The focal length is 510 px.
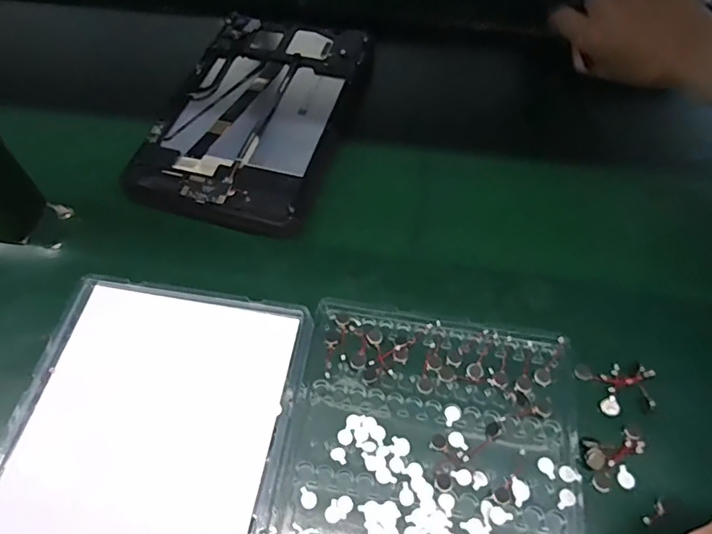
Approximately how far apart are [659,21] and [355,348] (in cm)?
34.1

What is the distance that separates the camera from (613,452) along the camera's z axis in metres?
0.314

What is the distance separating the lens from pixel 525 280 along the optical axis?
38.4 centimetres

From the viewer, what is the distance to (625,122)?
0.539 metres

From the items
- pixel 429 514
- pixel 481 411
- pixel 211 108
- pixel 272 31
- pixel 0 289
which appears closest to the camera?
pixel 429 514

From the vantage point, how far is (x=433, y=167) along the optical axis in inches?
17.47

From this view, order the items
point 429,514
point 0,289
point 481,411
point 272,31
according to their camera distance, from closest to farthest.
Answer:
point 429,514 < point 481,411 < point 0,289 < point 272,31

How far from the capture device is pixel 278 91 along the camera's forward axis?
18.32 inches

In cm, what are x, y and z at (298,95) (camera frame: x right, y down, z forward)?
(-5.3, -15.7, 46.3)

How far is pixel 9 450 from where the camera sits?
11.65 inches

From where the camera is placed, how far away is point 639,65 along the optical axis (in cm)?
41.7

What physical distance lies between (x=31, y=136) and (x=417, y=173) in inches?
13.74

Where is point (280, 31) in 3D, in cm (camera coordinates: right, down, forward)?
(-7.6, -23.7, 51.0)

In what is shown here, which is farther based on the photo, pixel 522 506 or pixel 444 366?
pixel 444 366

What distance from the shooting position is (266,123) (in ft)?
1.459

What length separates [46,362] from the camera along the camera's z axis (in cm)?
32.1

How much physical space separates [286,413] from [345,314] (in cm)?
7.8

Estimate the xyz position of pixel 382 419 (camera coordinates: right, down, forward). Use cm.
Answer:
(1.6, 9.5, 32.3)

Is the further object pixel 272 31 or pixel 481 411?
pixel 272 31

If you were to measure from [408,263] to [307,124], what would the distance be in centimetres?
15.4

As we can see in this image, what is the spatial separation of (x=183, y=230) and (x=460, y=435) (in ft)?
0.827

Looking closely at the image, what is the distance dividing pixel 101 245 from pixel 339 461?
0.791ft

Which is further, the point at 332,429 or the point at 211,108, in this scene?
the point at 211,108
